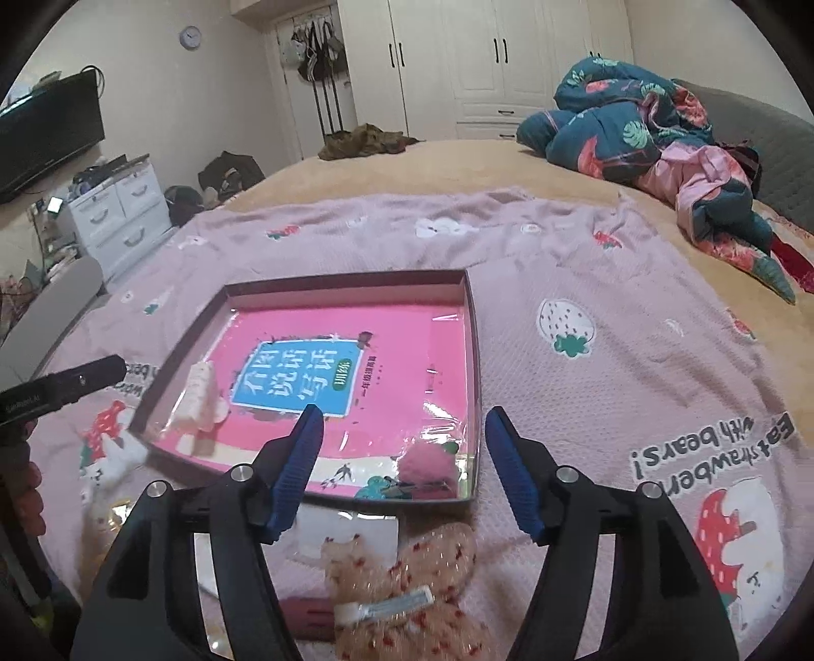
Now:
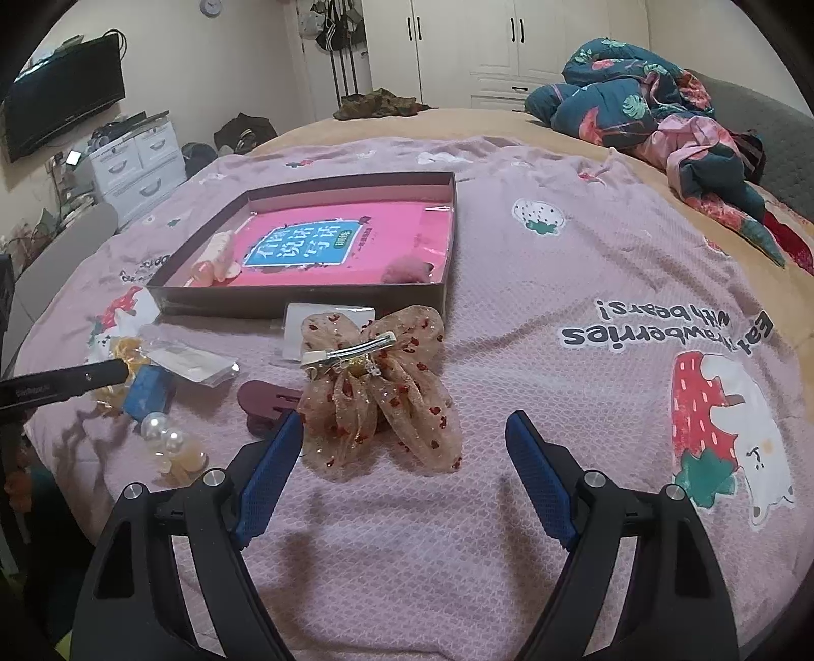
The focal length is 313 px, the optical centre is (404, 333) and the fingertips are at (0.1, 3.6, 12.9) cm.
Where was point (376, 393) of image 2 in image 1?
[417, 643]
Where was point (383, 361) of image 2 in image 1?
[423, 620]
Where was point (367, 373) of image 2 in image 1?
[406, 627]
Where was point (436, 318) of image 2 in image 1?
[469, 542]
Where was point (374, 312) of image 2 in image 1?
[397, 523]
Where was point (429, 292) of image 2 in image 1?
[459, 506]
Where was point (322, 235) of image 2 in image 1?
[317, 366]
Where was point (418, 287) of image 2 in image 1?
[447, 502]
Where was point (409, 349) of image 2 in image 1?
[447, 598]
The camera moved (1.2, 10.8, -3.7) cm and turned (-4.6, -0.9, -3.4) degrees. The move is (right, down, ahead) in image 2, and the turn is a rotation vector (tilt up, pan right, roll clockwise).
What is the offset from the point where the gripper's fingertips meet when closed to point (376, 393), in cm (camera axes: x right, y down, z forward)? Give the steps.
Match in image 1: (417, 643)
Lens distortion: too large to triangulate
Estimated depth ~ 13.7 cm
Right of the camera = (x - centre x) * depth / focal length = (376 - 404) * 13.7 / 313 = -1.2 cm
Down from the camera = (y - centre y) * depth / focal length = (393 - 333) * 13.7 / 313 = 2.6 cm
Offset = (right, down, depth) - fingertips = (-1.2, 2.6, 13.7) - (0.1, 3.6, 12.9) = (-1.3, -1.0, 0.8) cm
Between the fingers? maybe
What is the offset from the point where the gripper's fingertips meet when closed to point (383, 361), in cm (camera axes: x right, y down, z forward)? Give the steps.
Match in image 1: (423, 620)
Lens distortion: too large to triangulate
Estimated depth ~ 14.2 cm
Right of the camera = (x - centre x) * depth / focal length = (383 - 404) * 14.2 / 313 = -1.0 cm
Down from the camera = (y - centre y) * depth / focal length = (361 - 333) * 14.2 / 313 = 1.3 cm
Offset = (right, down, depth) - fingertips = (-1.0, 1.3, 14.2) - (0.1, 3.6, 12.9) = (-1.1, -2.3, 1.3) cm
Between the fingers? no
